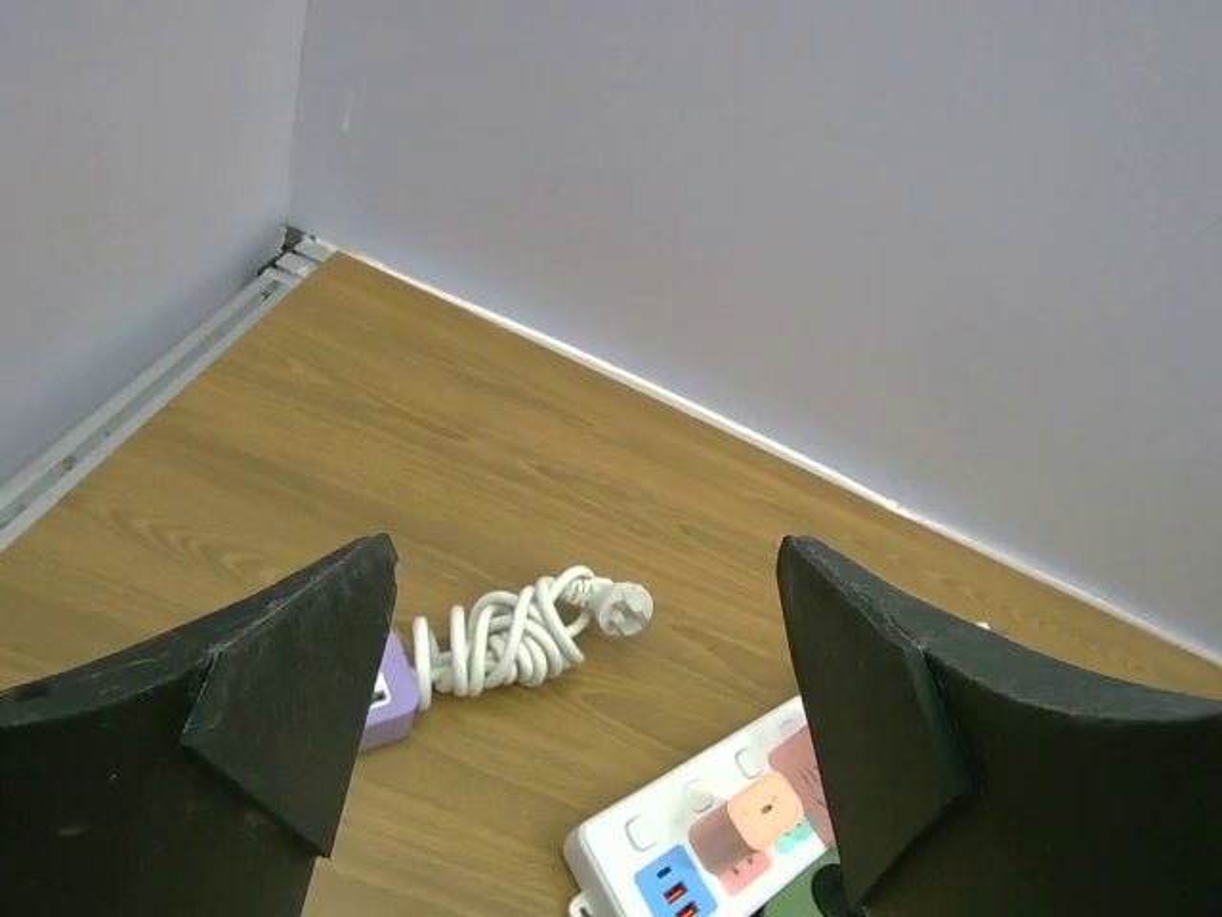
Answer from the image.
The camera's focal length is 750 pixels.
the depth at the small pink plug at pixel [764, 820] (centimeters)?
about 36.0 cm

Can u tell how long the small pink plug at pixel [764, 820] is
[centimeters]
about 5.9 cm

